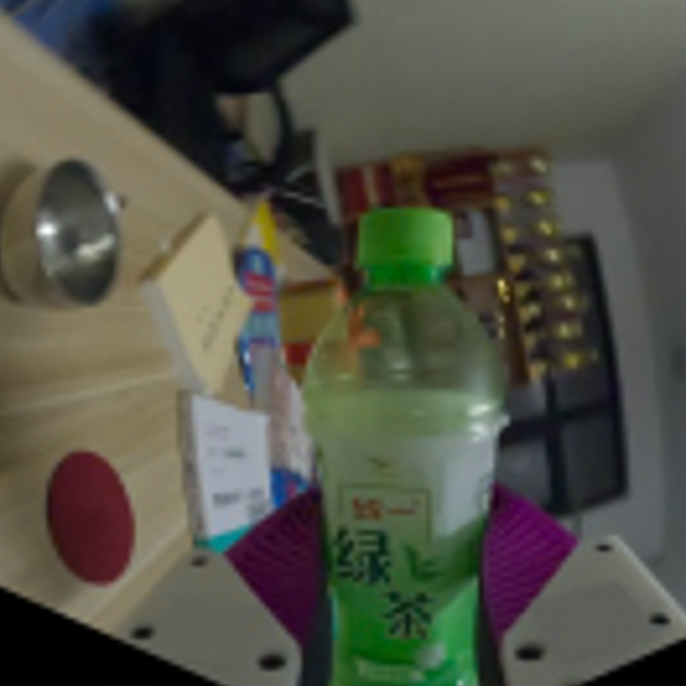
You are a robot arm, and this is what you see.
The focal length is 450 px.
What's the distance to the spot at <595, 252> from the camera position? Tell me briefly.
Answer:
Depth: 3.143 m.
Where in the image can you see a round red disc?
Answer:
<90, 517>
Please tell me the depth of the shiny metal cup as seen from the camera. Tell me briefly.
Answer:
About 0.221 m from the camera.
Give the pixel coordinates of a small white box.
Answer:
<231, 444>
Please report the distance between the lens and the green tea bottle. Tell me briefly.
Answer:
Roughly 0.099 m from the viewpoint.
